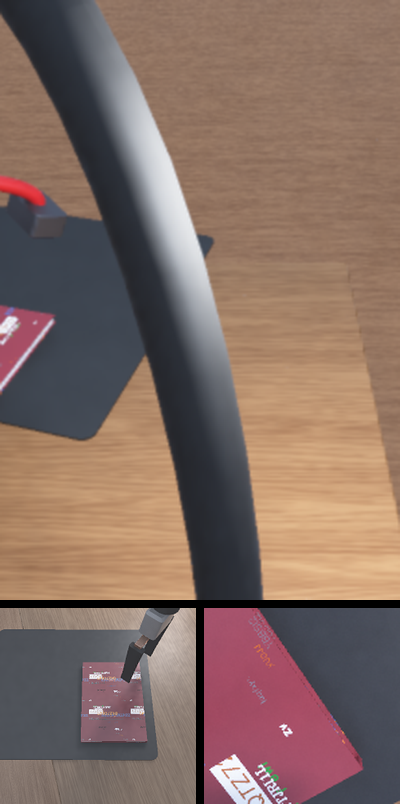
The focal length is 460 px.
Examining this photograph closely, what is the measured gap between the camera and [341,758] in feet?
0.53

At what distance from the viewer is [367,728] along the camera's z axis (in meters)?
0.17

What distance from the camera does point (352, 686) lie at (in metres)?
0.16

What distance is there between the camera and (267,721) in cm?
15.9
